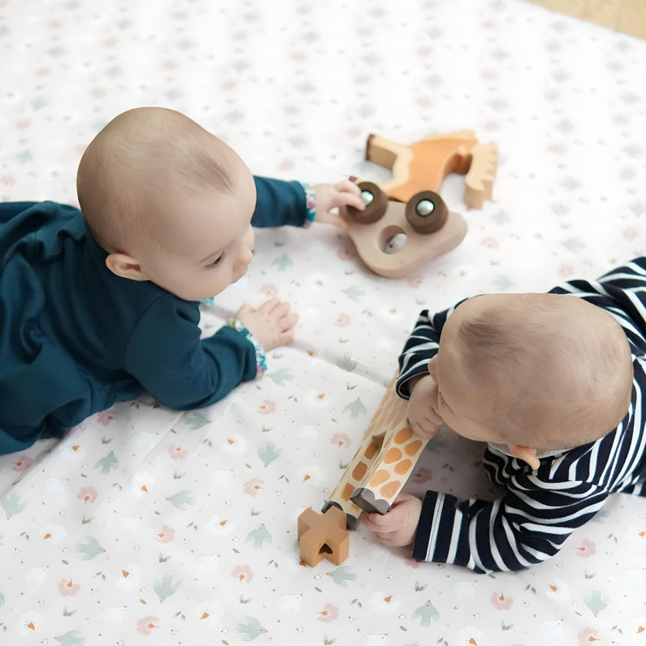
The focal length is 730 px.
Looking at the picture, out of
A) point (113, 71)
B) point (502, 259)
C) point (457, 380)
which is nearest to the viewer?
point (457, 380)

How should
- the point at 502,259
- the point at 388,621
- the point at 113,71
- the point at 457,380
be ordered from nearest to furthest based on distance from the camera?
the point at 457,380, the point at 388,621, the point at 502,259, the point at 113,71

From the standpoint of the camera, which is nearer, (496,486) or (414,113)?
(496,486)

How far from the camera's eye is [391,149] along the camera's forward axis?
125cm

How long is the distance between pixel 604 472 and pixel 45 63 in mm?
1272

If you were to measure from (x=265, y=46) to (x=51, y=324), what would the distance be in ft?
2.65

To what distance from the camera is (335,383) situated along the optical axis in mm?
1037

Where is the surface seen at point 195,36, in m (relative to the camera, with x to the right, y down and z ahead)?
(-0.26, -0.58, 1.48)

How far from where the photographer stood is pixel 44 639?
0.83 meters

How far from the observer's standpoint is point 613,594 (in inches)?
33.8

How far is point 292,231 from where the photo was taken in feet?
3.97

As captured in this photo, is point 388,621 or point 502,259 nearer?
point 388,621

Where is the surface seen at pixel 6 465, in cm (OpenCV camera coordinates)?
(-42, 19, 98)

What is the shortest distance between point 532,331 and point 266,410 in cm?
46

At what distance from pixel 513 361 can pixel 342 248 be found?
1.86 ft

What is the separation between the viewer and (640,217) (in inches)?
47.3

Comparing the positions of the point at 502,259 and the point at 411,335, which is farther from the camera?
the point at 502,259

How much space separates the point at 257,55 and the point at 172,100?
0.65 ft

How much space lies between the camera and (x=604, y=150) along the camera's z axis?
1.28 m

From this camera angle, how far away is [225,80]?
1408 mm

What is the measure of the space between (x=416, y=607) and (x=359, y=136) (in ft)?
2.69

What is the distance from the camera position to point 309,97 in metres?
1.38

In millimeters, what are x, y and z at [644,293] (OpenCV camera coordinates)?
(406, -37, 924)
